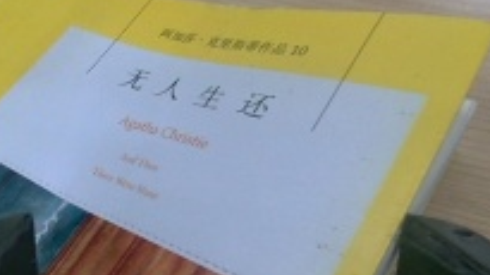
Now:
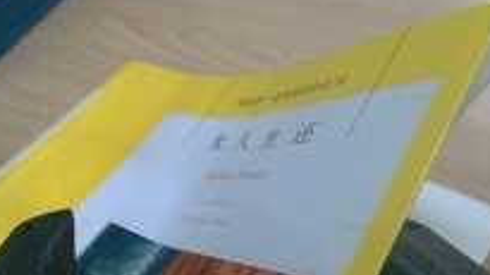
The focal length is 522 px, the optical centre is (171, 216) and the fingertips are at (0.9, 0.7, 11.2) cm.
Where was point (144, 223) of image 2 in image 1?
[44, 170]
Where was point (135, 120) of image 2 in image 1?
[31, 30]
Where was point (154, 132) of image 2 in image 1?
[52, 50]
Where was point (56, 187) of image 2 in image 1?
out of view
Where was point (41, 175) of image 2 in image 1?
out of view
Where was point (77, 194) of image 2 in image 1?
out of view
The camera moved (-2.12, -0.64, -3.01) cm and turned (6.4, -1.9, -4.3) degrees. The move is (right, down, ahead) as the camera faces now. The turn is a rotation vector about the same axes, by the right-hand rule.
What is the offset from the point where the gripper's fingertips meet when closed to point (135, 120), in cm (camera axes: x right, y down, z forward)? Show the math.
Same point in image 1: (31, 30)
Lens distortion: small
Corrected for the turn = (31, 30) rotated by (-6.4, 1.9, 4.3) degrees = (65, 86)
Parallax in x = 65 - 135 = -70 px
Pixels from centre = 65 - 171 = -106 px
Depth = (focal length * move right - pixels from centre * move ahead) / parallax = (522 * (-2.12) - (-106) * (-3.01)) / (-70) = (-1106.64 - 319.06) / (-70) = -1425.7 / (-70) = 20.4 cm
Right of the camera = (x - centre x) * depth / focal length = (135 - 171) * 20.4 / 522 = -1.4 cm
Down from the camera = (y - centre y) * depth / focal length = (120 - 216) * 20.4 / 522 = -3.8 cm
From the fingertips = (right, down, depth) - fingertips = (-1.4, -3.8, 20.4) - (0.9, 0.7, 11.2) = (-2.3, -4.5, 9.2) cm
Would closing now pinch that exact spot? no
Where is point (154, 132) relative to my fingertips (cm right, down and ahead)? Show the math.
Same point in image 1: (52, 50)
Lens distortion: small
Corrected for the turn = (52, 50) rotated by (-6.4, 1.9, 4.3) degrees = (83, 106)
Parallax in x = 83 - 154 = -71 px
Pixels from centre = 83 - 171 = -88 px
Depth = (focal length * move right - pixels from centre * move ahead) / parallax = (522 * (-2.12) - (-88) * (-3.01)) / (-71) = (-1106.64 - 264.88) / (-71) = -1371.52 / (-71) = 19.3 cm
Right of the camera = (x - centre x) * depth / focal length = (154 - 171) * 19.3 / 522 = -0.6 cm
Down from the camera = (y - centre y) * depth / focal length = (132 - 216) * 19.3 / 522 = -3.1 cm
From the fingertips = (right, down, depth) - fingertips = (-0.6, -3.1, 19.3) - (0.9, 0.7, 11.2) = (-1.5, -3.8, 8.1) cm
Would closing now pinch that exact spot? no
